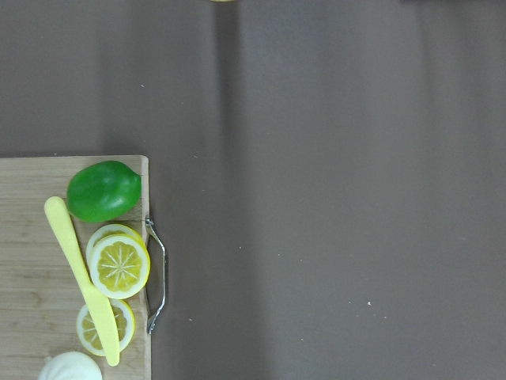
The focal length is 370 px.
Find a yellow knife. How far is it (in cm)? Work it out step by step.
Pixel: (57, 214)
Opposite edges: (52, 197), (119, 357)
Apparent size = sqrt((119 - 52)^2 + (357 - 197)^2) = 173 px
Real size ≈ 16.8 cm
Depth = focal length * real size / apparent size = 370 * 16.8 / 173 = 35.9 cm
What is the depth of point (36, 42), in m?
0.389
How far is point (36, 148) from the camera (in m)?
0.386
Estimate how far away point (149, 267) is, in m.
0.344
